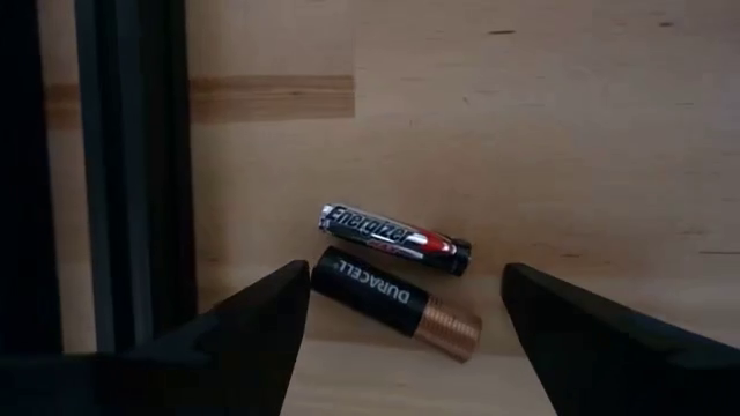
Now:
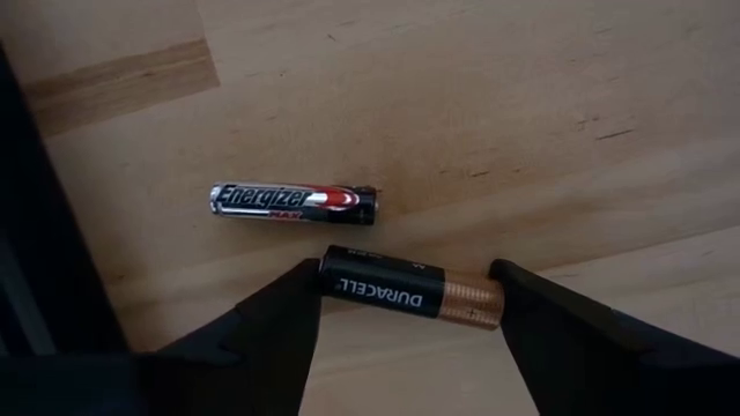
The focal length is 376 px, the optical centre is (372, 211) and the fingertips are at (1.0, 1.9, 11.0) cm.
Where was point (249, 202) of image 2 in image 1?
[354, 227]
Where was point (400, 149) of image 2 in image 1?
[500, 214]
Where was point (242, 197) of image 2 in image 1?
[350, 220]
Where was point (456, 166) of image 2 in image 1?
[549, 243]
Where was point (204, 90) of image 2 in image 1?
[339, 118]
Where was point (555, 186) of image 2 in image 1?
[642, 287]
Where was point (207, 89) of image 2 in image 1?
[342, 118]
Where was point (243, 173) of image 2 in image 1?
[352, 199]
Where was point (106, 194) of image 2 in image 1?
[226, 185]
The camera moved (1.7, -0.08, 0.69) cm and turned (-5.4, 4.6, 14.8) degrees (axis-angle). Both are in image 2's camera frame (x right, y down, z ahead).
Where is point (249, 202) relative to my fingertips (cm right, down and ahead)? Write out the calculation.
In image 1: (354, 227)
Lens distortion: small
Corrected for the turn = (354, 227) rotated by (5.4, -4.6, -14.8) degrees = (324, 200)
Disparity in x = 324 - 249 = 75 px
Pixels from centre = 324 - 372 = -48 px
Depth = (focal length * move right - pixels from centre * move ahead) / disparity = (376 * 1.7 - (-48) * 0.69) / 75 = (639.2 - (-33.12)) / 75 = 672.32 / 75 = 9.0 cm
Right of the camera = (x - centre x) * depth / focal length = (249 - 372) * 9.0 / 376 = -2.9 cm
Down from the camera = (y - centre y) * depth / focal length = (202 - 211) * 9.0 / 376 = -0.2 cm
From the fingertips = (right, down, depth) - fingertips = (-2.9, -0.2, 9.0) - (1.0, 1.9, 11.0) = (-3.9, -2.1, -2.0) cm
Between the fingers? no
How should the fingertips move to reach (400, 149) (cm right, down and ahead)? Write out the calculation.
In image 1: (500, 214)
Lens distortion: small
Corrected for the turn = (500, 214) rotated by (5.4, -4.6, -14.8) degrees = (460, 151)
Disparity in x = 460 - 400 = 60 px
Pixels from centre = 460 - 372 = 88 px
Depth = (focal length * move right - pixels from centre * move ahead) / disparity = (376 * 1.7 - 88 * 0.69) / 60 = (639.2 - 60.72) / 60 = 578.48 / 60 = 9.6 cm
Right of the camera = (x - centre x) * depth / focal length = (400 - 372) * 9.6 / 376 = 0.7 cm
Down from the camera = (y - centre y) * depth / focal length = (149 - 211) * 9.6 / 376 = -1.6 cm
From the fingertips = (right, down, depth) - fingertips = (0.7, -1.6, 9.6) - (1.0, 1.9, 11.0) = (-0.3, -3.5, -1.4) cm
Between the fingers? no
